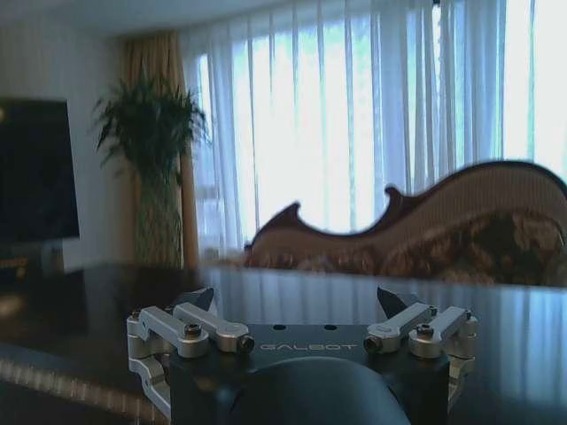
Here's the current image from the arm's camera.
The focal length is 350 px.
[request] Which is closer to the camera if you compare pixel (x=282, y=298) and pixel (x=533, y=89)?
[reply] pixel (x=282, y=298)
[request] Which is closer to the camera if you compare pixel (x=243, y=201) and pixel (x=145, y=195)?
[reply] pixel (x=145, y=195)
[request] Which is closer to the camera if you compare pixel (x=307, y=313) and pixel (x=185, y=187)?
[reply] pixel (x=307, y=313)
[request] Is pixel (x=290, y=124) nearer than 3.6 metres to the camera or not?
[reply] yep
